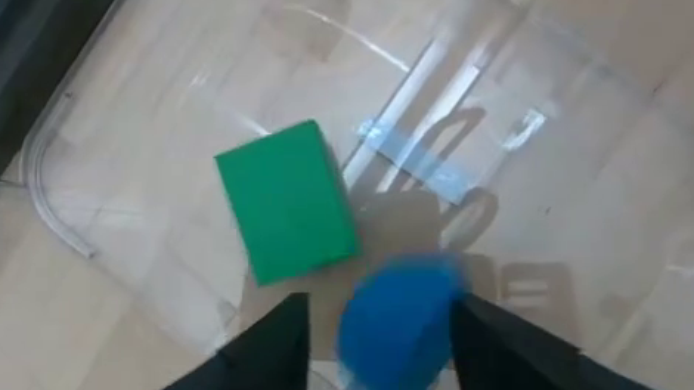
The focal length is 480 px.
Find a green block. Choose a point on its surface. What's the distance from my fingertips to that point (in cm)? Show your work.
Where the fingertips would meet: pixel (378, 324), depth ≈ 11.0 cm
Green block: pixel (279, 175), depth ≈ 12.5 cm
Ahead = object depth - fingertip depth = 12.5 - 11.0 = 1.5 cm
Right of the fingertips ≈ -2.4 cm
Down from the fingertips ≈ -3.6 cm
Straight-line distance = √(ahead² + right² + down²) = √(1.5² + (-2.4)² + (-3.6)²) = 4.6 cm
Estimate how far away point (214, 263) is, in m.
0.154
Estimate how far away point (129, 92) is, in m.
0.157
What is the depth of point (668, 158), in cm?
13.8
